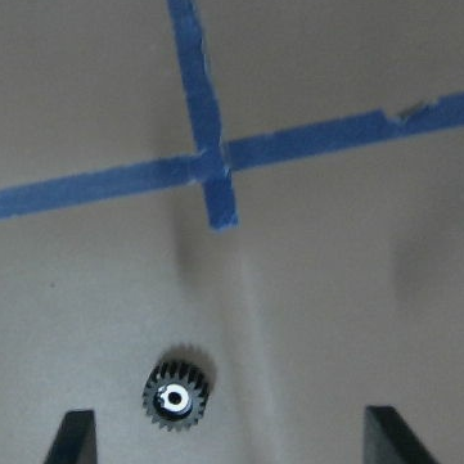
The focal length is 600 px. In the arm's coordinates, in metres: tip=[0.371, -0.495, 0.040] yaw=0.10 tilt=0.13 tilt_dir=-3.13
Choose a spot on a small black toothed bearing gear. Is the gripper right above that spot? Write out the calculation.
Small black toothed bearing gear: at (176, 388)
Where the gripper would land: (236, 373)
Gap right in the picture ≈ -0.019 m
Gap up in the picture ≈ -0.003 m
Picture right, in the arm's axes = (cos(yaw), sin(yaw)) = (cos(0.10), sin(0.10)) = (0.995, 0.100)
Picture up, in the arm's axes = (-sin(yaw), cos(yaw)) = (-0.100, 0.995)
Move = gap right · picture right + gap up · picture up = -0.019 · (0.995, 0.100) + (-0.003) · (-0.100, 0.995) = (-0.019, -0.005) m
New position = tip + move = (0.371, -0.495) + (-0.019, -0.005) = (0.352, -0.500) m
Distance to move = √((-0.019)² + (-0.005)²) = 0.01965 m
Lined up (within 0.02 m)? 0.01965 < 0.02, so yes
